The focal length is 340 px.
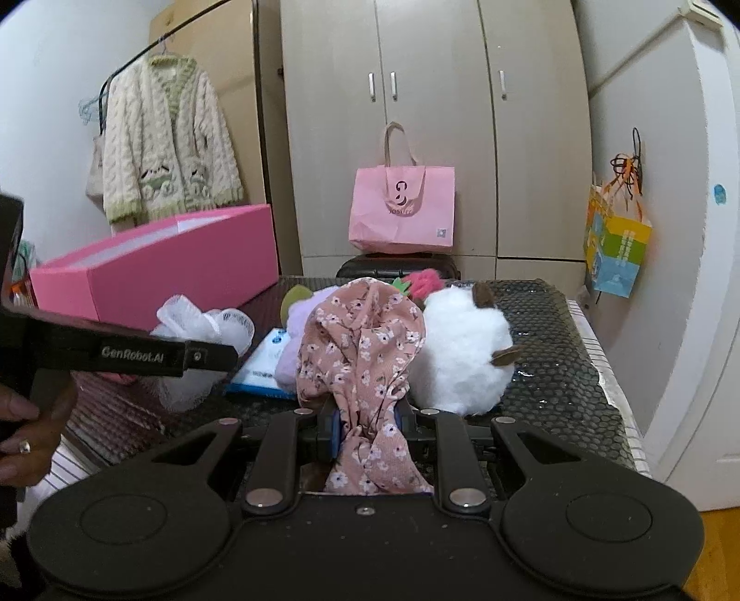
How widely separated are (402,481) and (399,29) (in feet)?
4.06

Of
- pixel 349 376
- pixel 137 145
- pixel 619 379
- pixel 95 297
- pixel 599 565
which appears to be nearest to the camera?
pixel 599 565

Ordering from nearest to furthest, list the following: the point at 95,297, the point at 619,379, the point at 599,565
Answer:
the point at 599,565, the point at 95,297, the point at 619,379

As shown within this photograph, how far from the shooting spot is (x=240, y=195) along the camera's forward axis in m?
1.19

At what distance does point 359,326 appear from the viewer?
141mm

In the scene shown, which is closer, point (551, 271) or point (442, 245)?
point (442, 245)

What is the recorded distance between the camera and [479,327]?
0.605 ft

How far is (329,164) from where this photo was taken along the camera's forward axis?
1070mm

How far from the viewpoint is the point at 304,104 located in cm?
99.5

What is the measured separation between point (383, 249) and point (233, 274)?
68.9 cm

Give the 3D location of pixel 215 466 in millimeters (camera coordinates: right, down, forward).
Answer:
(-33, 31, 65)

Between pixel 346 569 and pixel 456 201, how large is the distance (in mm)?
1120

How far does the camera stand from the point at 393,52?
2.821 ft

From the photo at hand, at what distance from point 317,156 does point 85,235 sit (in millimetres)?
1149

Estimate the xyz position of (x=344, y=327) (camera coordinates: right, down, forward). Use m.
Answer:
(-0.009, 0.002, 0.141)

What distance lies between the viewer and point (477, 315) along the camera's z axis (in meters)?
0.19

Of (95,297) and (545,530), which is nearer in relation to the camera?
(545,530)

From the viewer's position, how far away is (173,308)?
216mm

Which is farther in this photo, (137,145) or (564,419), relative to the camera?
(137,145)

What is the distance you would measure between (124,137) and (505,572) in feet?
4.04

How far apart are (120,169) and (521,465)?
1183 millimetres

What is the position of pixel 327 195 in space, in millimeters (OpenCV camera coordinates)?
(-131, -432, 1117)

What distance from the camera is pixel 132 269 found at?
0.24 m
